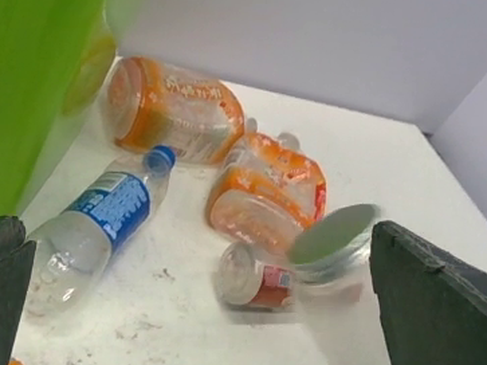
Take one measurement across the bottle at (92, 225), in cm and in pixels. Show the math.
Physical size ≈ 5.3 cm
Edge pixels: (69, 206), (119, 249)
Size in pixels = √((119 − 69)² + (249 − 206)²) = 66 px
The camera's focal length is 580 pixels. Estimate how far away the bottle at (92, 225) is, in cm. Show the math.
Depth = focal length × physical size / size in pixels = 580 × 5.3 / 66 = 46.6 cm
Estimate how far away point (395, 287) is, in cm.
12.8
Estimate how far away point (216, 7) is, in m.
0.77
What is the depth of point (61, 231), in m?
0.44
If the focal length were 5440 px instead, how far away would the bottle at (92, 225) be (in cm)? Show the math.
Depth = focal length × physical size / size in pixels = 5440 × 5.3 / 66 = 436.8 cm
